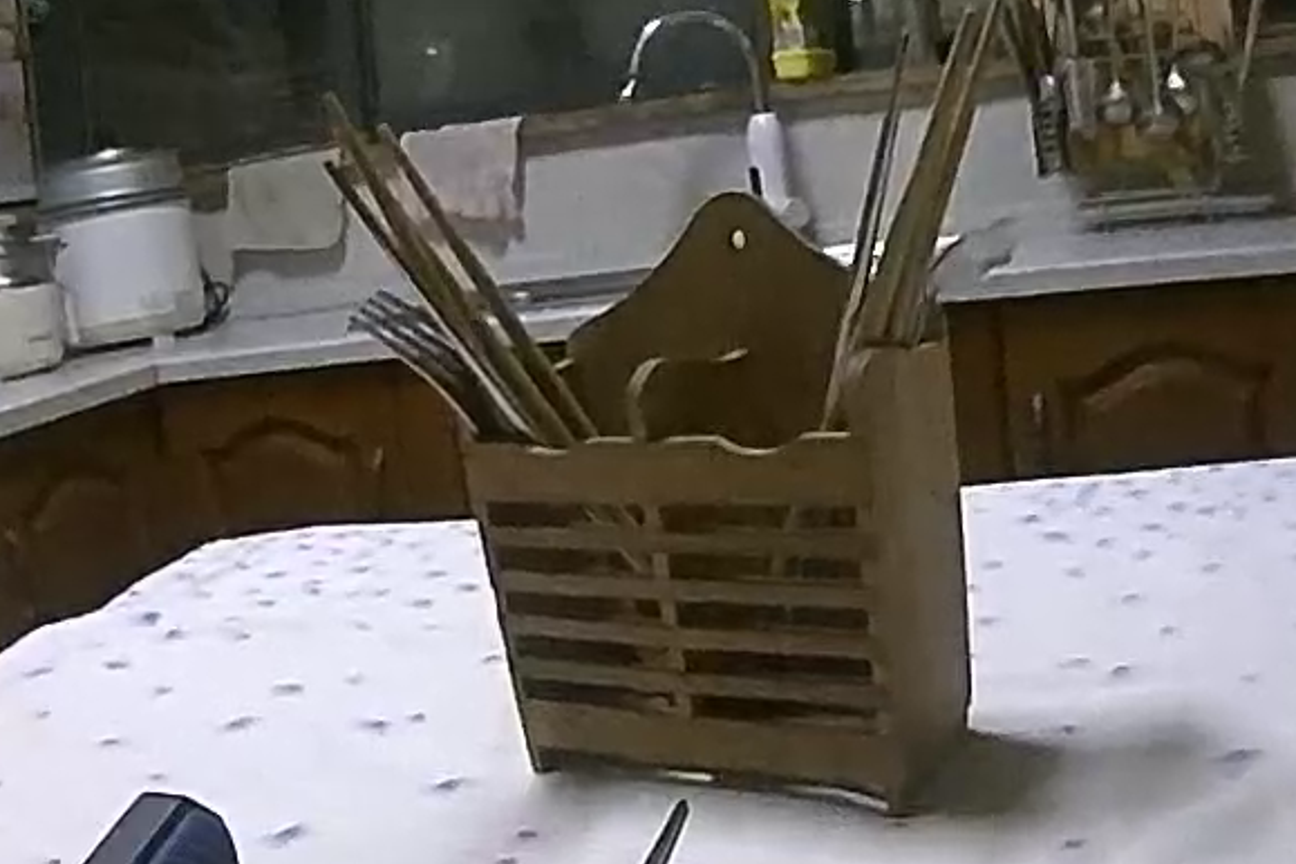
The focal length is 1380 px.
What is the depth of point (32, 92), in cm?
229.0
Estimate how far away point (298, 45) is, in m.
2.281
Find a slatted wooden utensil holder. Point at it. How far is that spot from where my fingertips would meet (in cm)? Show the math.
Where the fingertips would meet: at (818, 786), depth ~ 12.9 cm
Slatted wooden utensil holder: at (746, 612), depth ~ 40.7 cm
Ahead = object depth - fingertip depth = 40.7 - 12.9 = 27.8 cm
Right of the fingertips ~ -1.9 cm
Down from the fingertips ~ 2.5 cm
Total distance = sqrt(ahead**2 + right**2 + down**2) = sqrt(27.8**2 + (-1.9)**2 + 2.5**2) = 28.0 cm
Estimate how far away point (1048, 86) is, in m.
1.741
